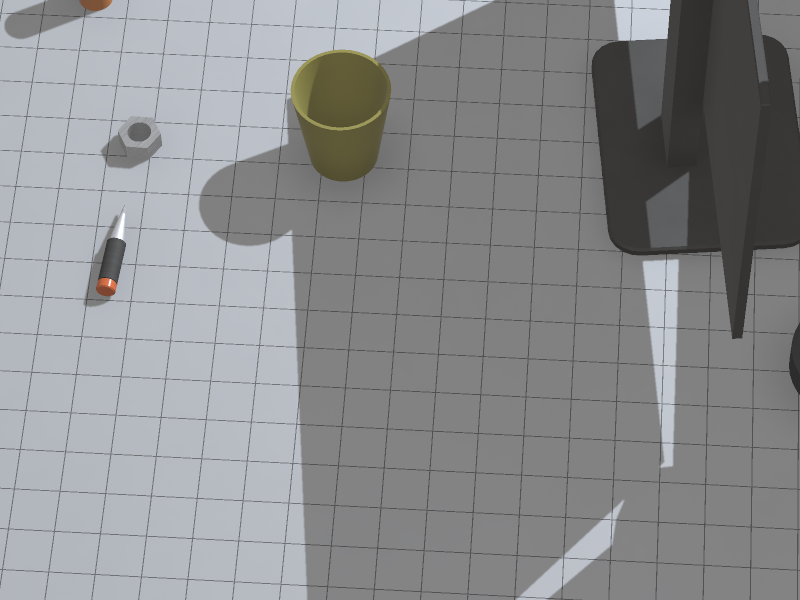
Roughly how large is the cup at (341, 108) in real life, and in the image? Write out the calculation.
Physical size ≈ 11.1 cm
Edge pixels: (341, 50), (341, 180)
Apparent size = 180 - 50 = 130 px
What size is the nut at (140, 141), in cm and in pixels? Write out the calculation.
Physical size ≈ 3.6 cm
Edge pixels: (140, 117), (140, 158)
Apparent size = 158 - 117 = 41 px
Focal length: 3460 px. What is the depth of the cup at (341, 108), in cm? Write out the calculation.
Depth = focal length * physical size / apparent size = 3460 * 11.1 / 130 = 295.4 cm
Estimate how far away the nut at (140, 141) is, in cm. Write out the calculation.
Depth = focal length * physical size / apparent size = 3460 * 3.6 / 41 = 303.8 cm
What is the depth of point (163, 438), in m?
2.791
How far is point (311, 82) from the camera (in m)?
2.899
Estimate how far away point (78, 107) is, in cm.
297.3
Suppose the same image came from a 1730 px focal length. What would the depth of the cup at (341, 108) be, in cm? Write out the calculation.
Depth = focal length * physical size / apparent size = 1730 * 11.1 / 130 = 147.7 cm
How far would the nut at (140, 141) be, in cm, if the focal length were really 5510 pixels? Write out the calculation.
Depth = focal length * physical size / apparent size = 5510 * 3.6 / 41 = 483.8 cm
